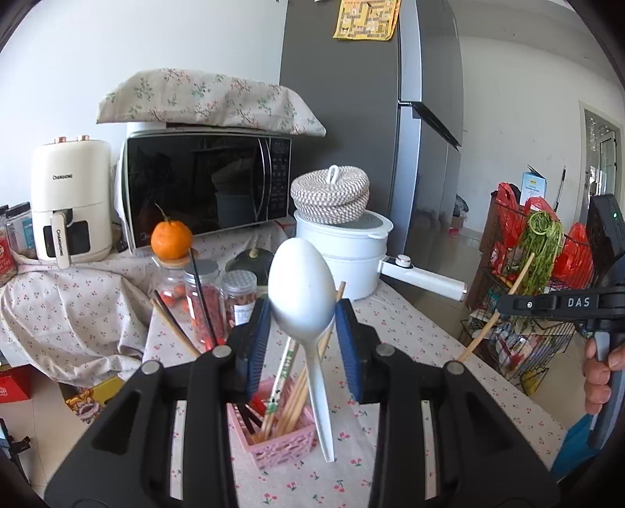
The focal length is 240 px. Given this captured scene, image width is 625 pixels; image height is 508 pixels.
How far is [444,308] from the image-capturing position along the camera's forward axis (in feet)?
3.35

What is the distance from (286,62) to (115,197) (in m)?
0.84

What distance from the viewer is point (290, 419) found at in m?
0.20

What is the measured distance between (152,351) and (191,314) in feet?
0.36

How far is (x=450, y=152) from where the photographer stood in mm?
875

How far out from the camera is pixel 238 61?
71.6cm

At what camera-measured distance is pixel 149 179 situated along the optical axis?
414mm

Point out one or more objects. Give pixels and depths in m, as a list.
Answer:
- microwave [203,184]: 0.515 m
- white plastic spoon [303,285]: 0.117 m
- pink utensil basket [281,442]: 0.158 m

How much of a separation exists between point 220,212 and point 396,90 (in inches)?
23.51

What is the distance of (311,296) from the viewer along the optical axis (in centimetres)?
11.5

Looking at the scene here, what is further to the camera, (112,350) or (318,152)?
(318,152)

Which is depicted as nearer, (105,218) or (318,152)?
(105,218)

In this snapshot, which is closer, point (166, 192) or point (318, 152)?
point (166, 192)

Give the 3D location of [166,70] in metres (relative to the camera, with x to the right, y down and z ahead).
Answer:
(-0.278, -0.360, 0.338)

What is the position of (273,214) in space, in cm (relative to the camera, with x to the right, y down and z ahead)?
(-8.3, -8.9, 68.7)

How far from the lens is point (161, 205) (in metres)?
0.46

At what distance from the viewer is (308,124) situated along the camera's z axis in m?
0.61

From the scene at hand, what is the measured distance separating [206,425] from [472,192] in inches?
118.74
